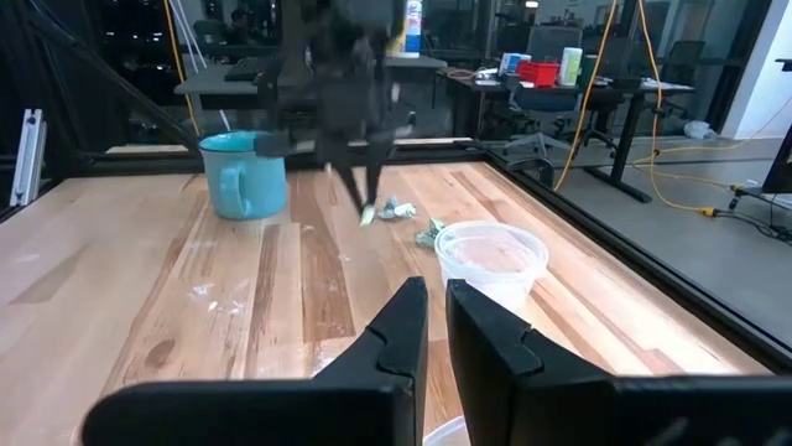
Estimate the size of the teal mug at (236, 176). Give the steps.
True size ≈ 9.4 cm
Opposite edges: (208, 182), (283, 167)
Size in pixels = √((283 − 208)² + (182 − 167)²) = 76 px
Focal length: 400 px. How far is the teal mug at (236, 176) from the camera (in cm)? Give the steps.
Depth = focal length × true size / size in pixels = 400 × 9.4 / 76 = 49.5 cm
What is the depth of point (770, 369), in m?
0.321
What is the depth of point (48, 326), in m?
0.332
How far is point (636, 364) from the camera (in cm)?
32.2
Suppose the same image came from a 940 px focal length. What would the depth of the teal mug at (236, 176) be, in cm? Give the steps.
Depth = focal length × true size / size in pixels = 940 × 9.4 / 76 = 116.3 cm
